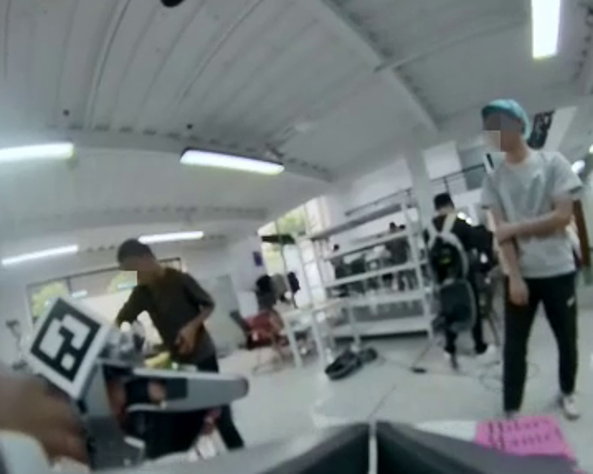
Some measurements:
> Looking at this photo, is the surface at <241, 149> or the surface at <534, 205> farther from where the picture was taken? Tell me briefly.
The surface at <241, 149> sits farther back.
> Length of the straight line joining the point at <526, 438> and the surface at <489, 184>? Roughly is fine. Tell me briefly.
Best guess: 1.1 meters.
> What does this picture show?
A tilted wide-angle view of a white-walled workshop with several people standing around, metal shelving in the background, and a device with a black-and-white square marker at the left.
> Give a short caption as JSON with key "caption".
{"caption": "People standing in a bright workshop with metal shelves, seen from a gripper camera"}
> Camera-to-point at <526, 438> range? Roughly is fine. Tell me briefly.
I'd say 0.2 meters.
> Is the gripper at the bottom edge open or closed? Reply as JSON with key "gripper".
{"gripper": "closed"}
